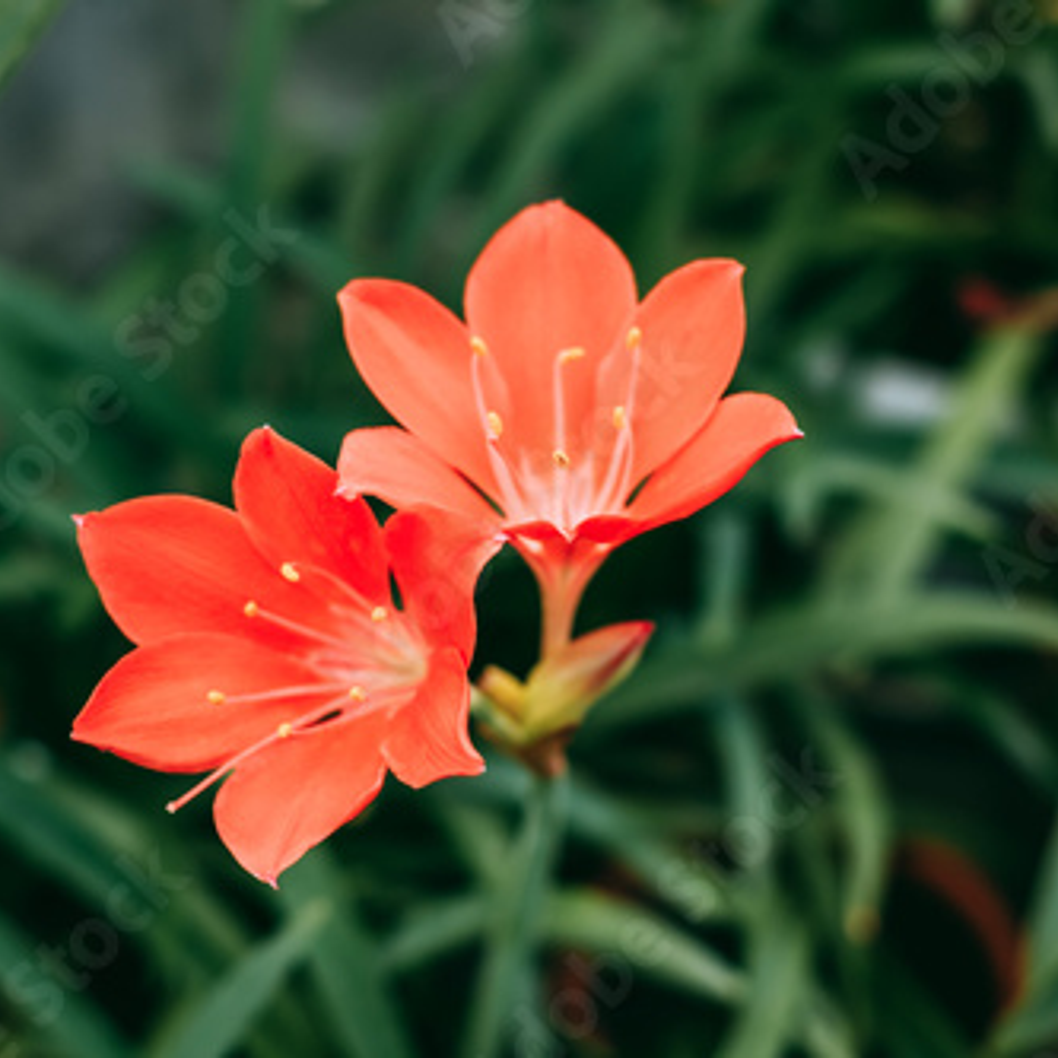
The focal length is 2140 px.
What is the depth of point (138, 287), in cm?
60.2
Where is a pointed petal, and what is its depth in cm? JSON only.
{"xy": [182, 706], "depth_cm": 33.1}
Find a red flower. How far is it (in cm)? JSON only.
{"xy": [557, 395], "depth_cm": 34.5}
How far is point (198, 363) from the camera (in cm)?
59.4
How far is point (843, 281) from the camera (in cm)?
62.9
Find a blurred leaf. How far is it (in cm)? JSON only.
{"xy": [834, 643], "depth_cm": 51.0}
